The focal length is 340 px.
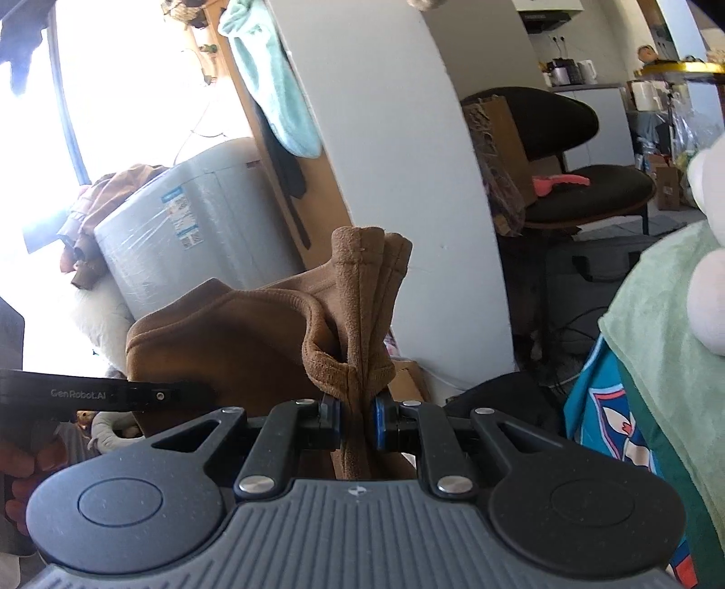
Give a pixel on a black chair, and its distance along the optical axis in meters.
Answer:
(589, 190), 0.619 meters

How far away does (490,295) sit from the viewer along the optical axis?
1.946 feet

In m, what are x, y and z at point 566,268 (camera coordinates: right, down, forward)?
(0.484, -0.103, 0.705)

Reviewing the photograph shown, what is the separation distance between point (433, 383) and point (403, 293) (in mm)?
213

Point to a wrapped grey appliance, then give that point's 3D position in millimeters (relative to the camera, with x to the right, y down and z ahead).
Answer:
(195, 217), at (-392, -217, 695)

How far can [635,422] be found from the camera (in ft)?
0.89

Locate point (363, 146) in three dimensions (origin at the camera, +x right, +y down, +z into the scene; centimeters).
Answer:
(-0.2, -26.3, 49.5)

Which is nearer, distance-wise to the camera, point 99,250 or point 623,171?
point 623,171

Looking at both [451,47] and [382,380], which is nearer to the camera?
[382,380]

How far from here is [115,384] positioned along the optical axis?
0.467 feet

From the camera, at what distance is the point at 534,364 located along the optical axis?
2.615 ft

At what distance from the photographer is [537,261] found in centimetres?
70.1

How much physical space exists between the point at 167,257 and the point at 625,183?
1.15 metres

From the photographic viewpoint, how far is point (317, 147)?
74.9 cm

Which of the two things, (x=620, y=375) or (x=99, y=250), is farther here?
(x=99, y=250)

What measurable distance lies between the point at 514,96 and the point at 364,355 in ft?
3.51

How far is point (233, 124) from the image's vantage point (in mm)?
849

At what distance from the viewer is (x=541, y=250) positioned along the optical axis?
0.66 meters

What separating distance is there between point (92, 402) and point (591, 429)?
59.3cm

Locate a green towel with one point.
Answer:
(670, 340)
